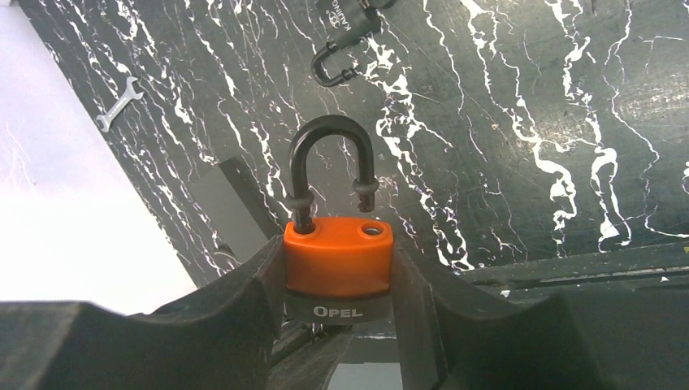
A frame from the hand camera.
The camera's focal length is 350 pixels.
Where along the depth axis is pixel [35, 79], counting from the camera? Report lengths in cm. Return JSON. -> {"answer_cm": 69.0}
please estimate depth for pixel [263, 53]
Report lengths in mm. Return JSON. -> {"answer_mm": 447}
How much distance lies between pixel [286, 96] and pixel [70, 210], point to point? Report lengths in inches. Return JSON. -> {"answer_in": 21.1}
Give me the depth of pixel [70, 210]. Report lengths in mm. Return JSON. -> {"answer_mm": 682}
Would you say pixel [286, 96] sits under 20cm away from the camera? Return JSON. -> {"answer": false}
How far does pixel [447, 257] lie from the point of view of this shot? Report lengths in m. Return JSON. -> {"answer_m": 0.448}
